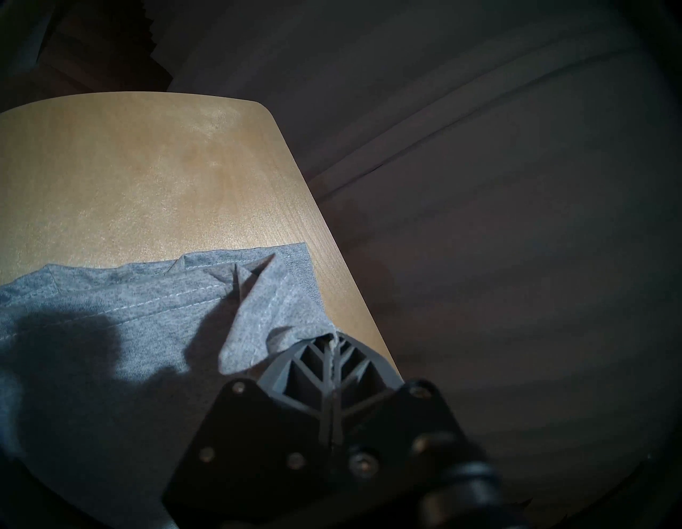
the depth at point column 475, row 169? It's roughly 63.8 centimeters from the lens.
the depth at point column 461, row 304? It's roughly 78.8 centimeters from the lens.
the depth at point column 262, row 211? It's roughly 23.3 centimeters from the lens.
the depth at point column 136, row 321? It's roughly 12.0 centimeters from the lens.
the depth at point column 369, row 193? It's roughly 79.3 centimeters from the lens.
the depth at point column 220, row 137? It's roughly 22.0 centimeters from the lens.
